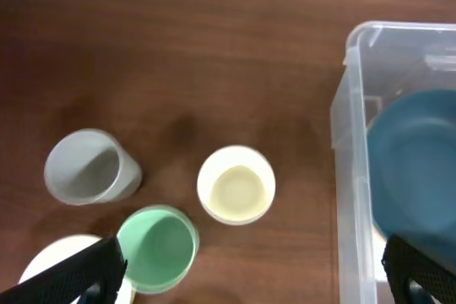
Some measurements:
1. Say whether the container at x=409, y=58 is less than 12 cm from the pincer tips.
No.
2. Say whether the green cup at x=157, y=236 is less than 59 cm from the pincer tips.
Yes.
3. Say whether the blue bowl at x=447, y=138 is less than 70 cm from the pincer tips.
Yes.
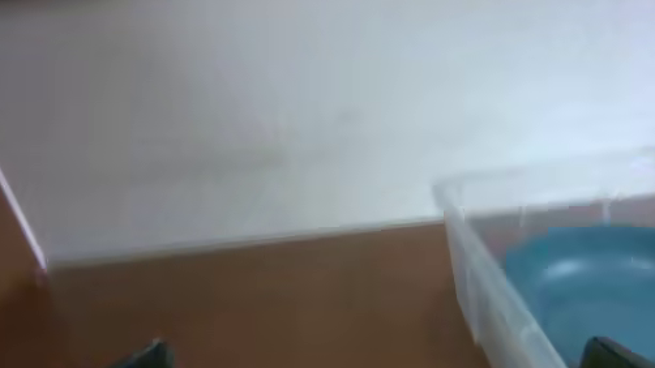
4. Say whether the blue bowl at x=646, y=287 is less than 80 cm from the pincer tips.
Yes.
